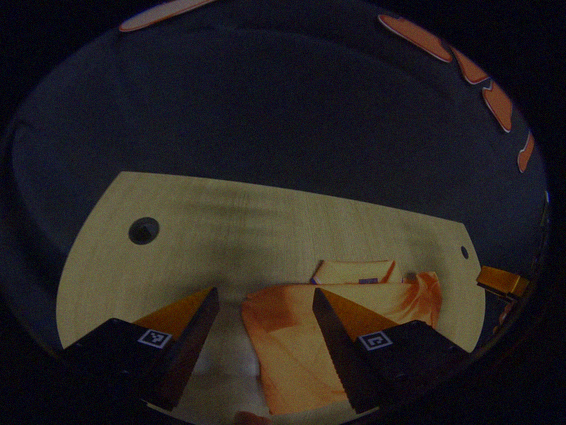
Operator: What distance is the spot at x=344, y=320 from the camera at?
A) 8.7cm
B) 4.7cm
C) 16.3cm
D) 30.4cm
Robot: A)
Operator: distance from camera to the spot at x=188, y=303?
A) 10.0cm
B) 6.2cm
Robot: A)
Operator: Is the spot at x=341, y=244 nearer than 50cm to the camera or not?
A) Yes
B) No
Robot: A)
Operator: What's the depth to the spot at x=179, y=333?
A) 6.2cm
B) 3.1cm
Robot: A)
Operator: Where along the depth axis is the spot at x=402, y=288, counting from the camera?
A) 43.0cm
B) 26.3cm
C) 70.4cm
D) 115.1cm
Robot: B)
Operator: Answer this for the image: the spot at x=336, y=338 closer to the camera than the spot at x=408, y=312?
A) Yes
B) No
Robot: A)
